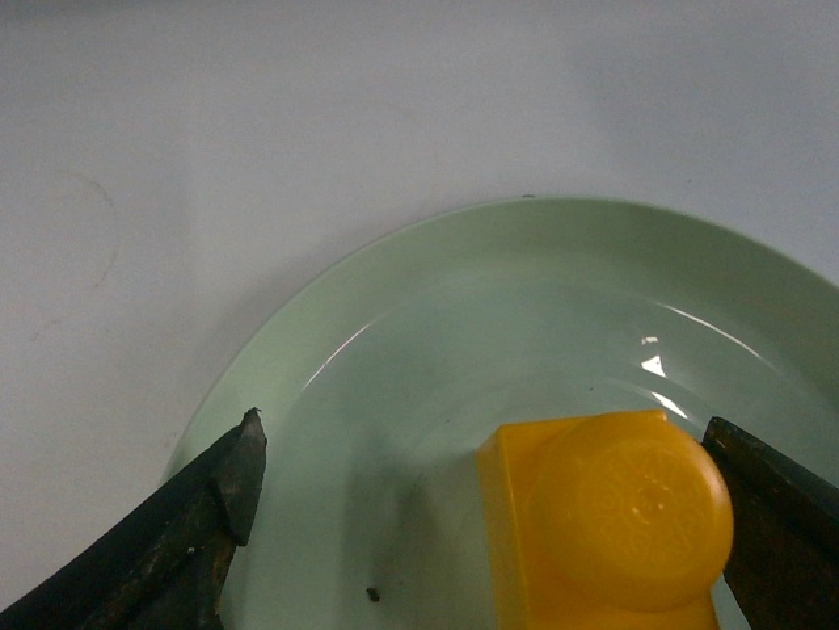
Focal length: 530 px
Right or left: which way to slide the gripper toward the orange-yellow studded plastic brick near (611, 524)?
right
